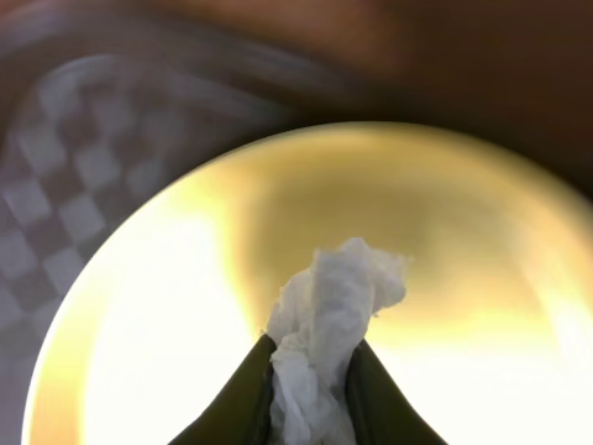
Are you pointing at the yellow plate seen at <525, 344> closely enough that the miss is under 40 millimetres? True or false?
false
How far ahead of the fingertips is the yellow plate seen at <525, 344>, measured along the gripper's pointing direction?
about 2.7 centimetres
